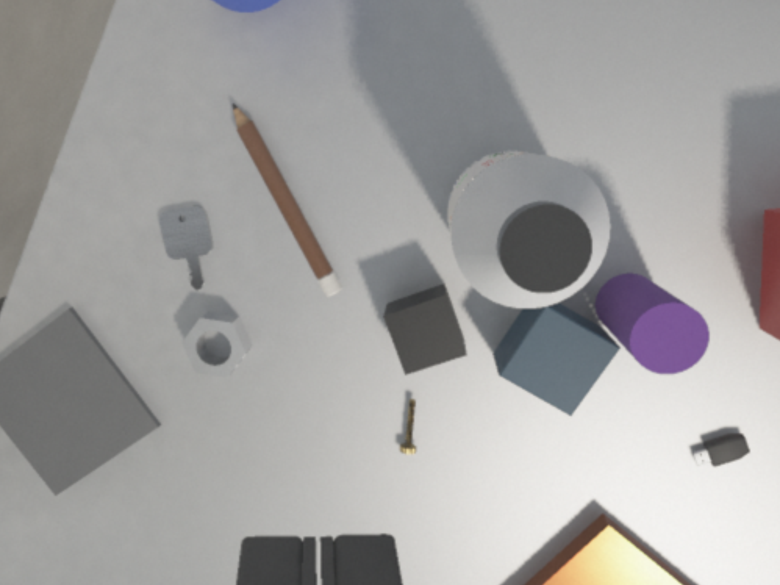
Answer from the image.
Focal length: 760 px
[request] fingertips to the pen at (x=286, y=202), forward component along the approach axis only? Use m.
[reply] 0.291 m
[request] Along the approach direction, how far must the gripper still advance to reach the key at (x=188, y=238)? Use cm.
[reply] 30.4 cm
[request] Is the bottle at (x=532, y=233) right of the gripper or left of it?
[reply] Right
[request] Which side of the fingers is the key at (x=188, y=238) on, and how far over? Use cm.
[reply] 6.8 cm to the left
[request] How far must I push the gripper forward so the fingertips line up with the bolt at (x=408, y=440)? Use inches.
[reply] 10.6 in
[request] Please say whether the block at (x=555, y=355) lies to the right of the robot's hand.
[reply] Yep
